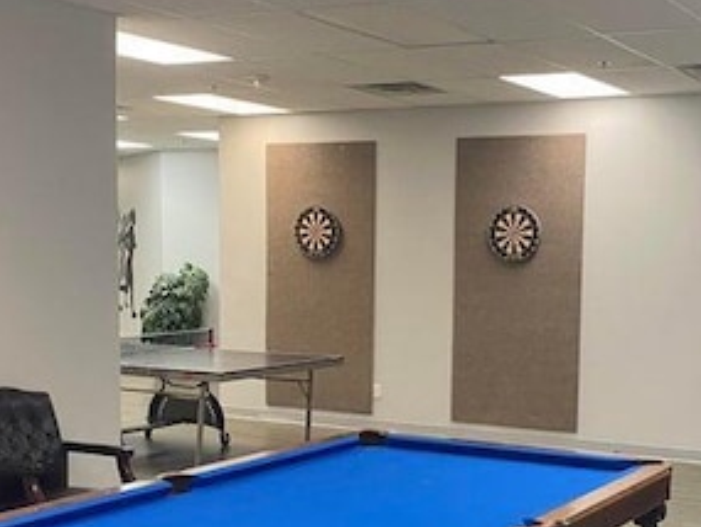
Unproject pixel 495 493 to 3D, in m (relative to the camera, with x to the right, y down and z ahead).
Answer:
(0.45, 0.72, 3.45)

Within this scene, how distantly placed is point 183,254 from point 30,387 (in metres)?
9.11

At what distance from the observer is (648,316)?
8.41m

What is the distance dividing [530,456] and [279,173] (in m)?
6.46

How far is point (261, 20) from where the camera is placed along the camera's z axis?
597 centimetres

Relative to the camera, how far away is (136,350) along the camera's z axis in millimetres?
8519

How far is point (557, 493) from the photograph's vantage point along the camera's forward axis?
345cm

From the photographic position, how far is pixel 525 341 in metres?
8.91

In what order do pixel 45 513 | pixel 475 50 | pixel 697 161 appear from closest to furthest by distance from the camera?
pixel 45 513
pixel 475 50
pixel 697 161

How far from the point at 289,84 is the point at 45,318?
10.7 ft

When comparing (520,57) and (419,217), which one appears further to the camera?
(419,217)

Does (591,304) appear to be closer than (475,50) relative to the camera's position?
No

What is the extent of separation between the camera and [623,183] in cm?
854

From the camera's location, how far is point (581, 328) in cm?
867

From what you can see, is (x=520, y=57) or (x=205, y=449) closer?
(x=520, y=57)

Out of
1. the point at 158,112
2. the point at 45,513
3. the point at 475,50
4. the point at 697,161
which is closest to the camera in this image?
the point at 45,513

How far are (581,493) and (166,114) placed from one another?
25.2 feet

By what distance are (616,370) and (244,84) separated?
3.51 metres

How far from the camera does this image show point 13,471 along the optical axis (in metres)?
4.68

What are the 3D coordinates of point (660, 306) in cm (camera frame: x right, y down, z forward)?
(234, 32, 837)

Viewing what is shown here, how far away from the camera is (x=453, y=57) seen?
22.8ft

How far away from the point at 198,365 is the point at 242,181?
3324 mm

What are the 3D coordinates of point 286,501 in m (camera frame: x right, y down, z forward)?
(-0.19, 0.71, 3.34)
